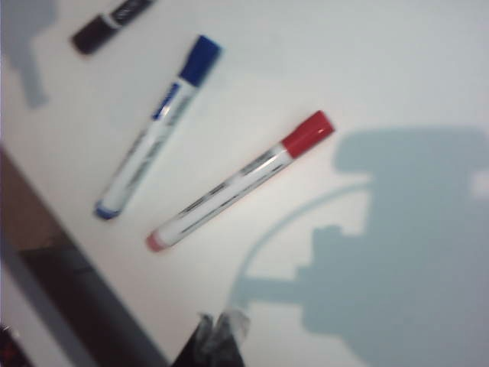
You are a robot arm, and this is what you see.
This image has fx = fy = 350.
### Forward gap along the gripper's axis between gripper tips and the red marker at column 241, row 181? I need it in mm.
140

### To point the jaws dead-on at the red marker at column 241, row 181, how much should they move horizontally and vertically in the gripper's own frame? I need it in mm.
right: 1, down: 42

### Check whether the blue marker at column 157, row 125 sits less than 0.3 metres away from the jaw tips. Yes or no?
yes

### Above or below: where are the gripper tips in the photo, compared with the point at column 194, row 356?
above

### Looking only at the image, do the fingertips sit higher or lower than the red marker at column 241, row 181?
lower

